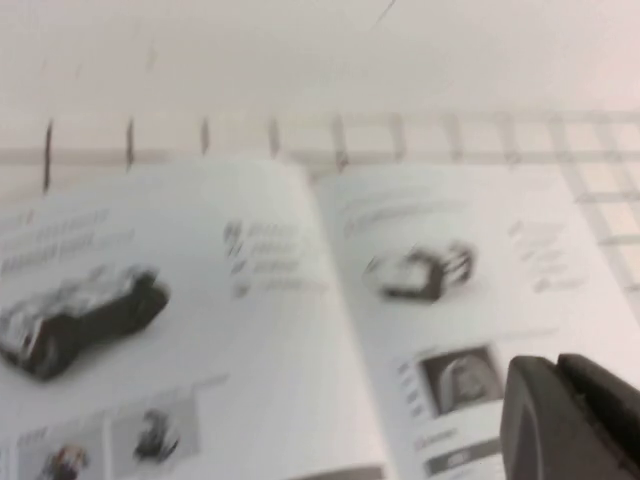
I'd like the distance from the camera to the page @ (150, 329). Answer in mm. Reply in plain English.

316 millimeters or so.

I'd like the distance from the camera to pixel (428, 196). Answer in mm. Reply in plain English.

464 millimeters or so.

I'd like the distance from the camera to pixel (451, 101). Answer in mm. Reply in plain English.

480 millimeters or so.

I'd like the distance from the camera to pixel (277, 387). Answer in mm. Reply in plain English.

312 millimeters or so.

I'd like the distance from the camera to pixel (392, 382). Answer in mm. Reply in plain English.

359 millimeters or so.

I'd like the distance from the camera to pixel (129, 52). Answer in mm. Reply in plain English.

376 millimeters or so.

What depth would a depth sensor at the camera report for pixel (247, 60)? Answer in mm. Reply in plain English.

It's roughly 402 millimeters from the lens.

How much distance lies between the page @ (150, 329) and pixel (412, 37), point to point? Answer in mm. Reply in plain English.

I'd say 267 millimeters.

